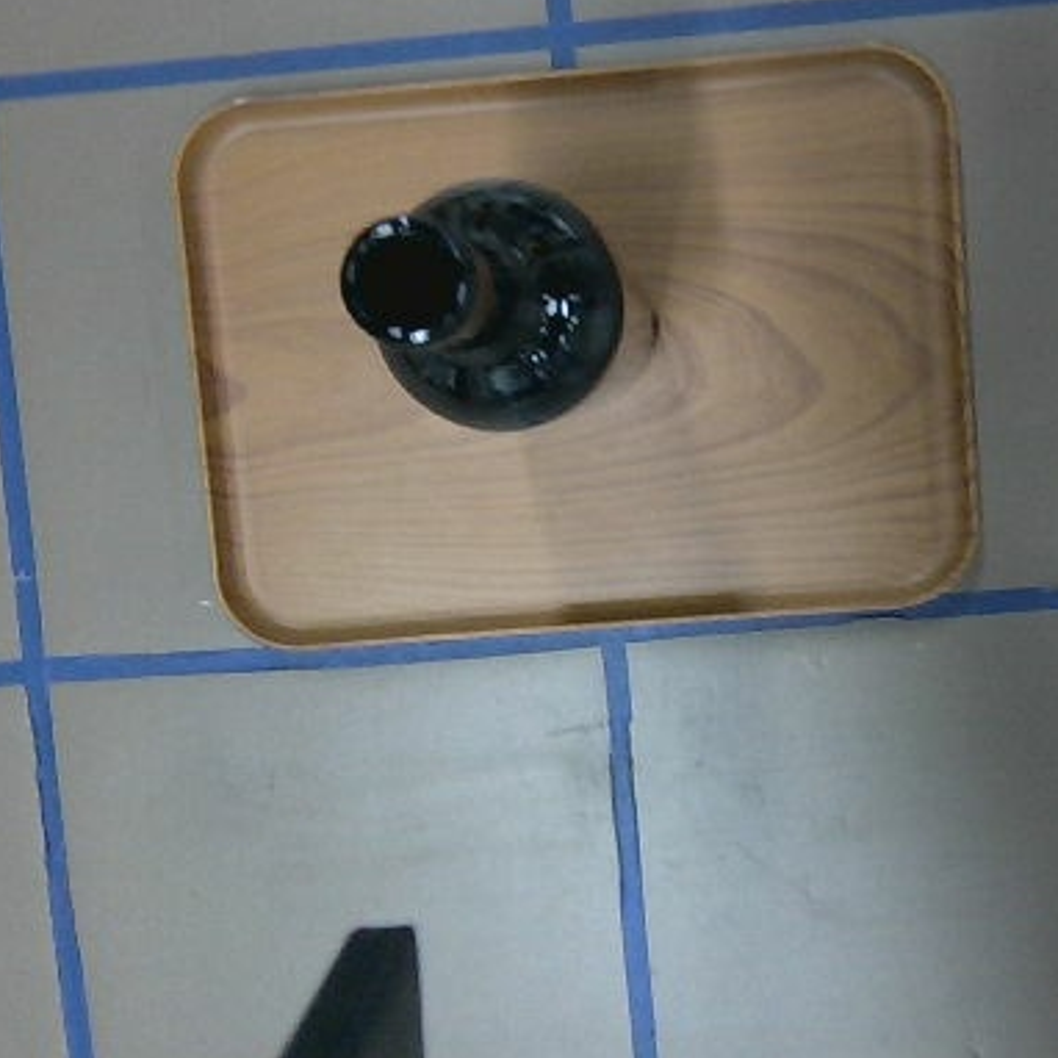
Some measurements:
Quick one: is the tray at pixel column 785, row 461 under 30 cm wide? yep
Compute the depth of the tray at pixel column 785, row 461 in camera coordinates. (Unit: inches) The depth is 20.3 in.
